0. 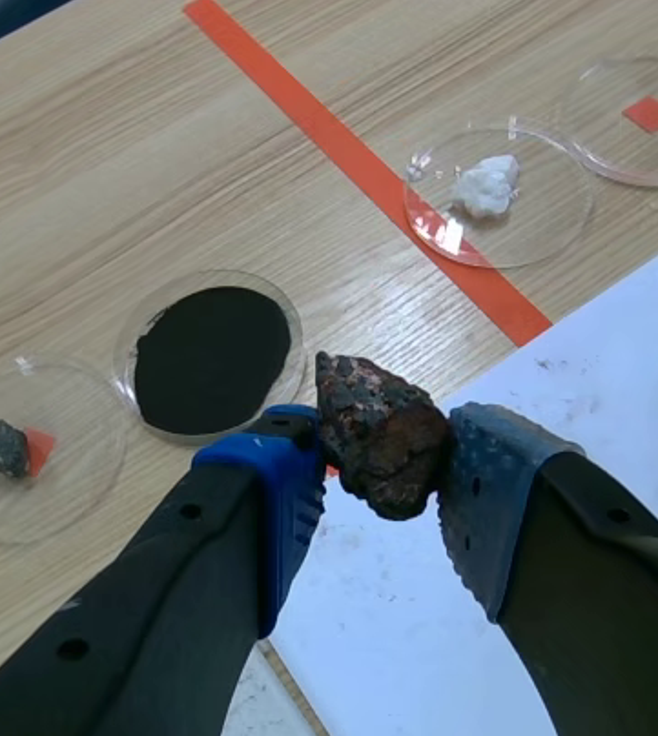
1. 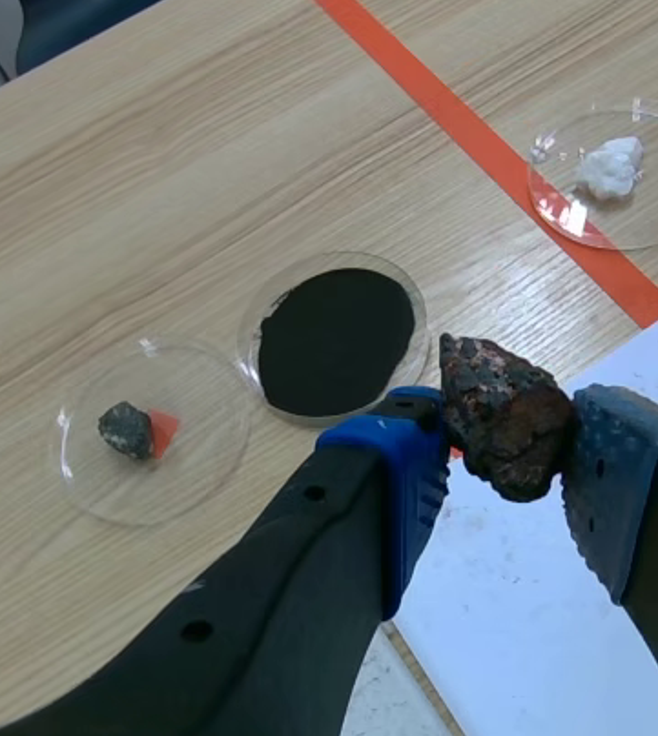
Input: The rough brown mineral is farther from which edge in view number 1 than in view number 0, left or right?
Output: left
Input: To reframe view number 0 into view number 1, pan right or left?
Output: left
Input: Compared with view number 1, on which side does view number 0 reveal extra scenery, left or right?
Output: right
